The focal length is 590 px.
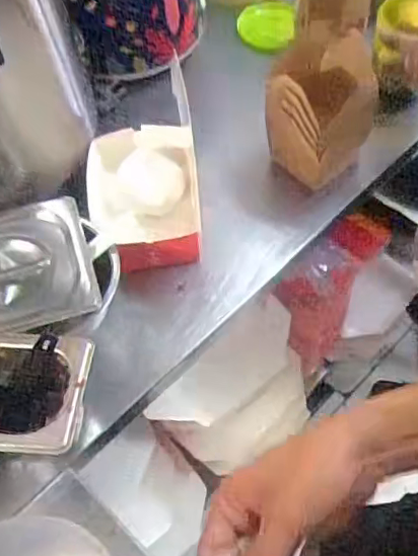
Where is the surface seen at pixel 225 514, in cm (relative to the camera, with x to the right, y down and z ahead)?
(1.1, 15.2, 37.8)

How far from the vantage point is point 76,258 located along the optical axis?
0.634 metres

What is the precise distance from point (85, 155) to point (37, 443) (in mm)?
377

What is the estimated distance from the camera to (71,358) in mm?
551

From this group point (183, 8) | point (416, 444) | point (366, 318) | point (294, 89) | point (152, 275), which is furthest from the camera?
point (366, 318)

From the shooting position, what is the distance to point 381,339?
55.16 inches

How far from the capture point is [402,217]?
129.9cm

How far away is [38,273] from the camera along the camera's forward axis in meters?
0.634

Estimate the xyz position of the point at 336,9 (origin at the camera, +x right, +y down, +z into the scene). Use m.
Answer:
(0.200, -0.420, 0.918)

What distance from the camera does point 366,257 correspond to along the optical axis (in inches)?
52.66

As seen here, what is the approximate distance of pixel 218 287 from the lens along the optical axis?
28.90 inches

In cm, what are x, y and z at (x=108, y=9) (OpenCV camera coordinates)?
(-12.7, -34.3, 77.0)

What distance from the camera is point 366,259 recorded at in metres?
1.342

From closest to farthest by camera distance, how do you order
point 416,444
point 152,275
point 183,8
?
point 416,444
point 152,275
point 183,8

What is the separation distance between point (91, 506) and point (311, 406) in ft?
2.998

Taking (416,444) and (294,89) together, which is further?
(294,89)

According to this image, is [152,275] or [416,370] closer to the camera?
[152,275]

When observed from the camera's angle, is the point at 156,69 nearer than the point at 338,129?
No

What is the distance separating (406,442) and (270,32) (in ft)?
2.429

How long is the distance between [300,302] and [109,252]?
0.463m

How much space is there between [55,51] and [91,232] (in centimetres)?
20.9

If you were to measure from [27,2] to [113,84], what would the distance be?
0.229 m

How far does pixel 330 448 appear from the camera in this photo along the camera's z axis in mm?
375
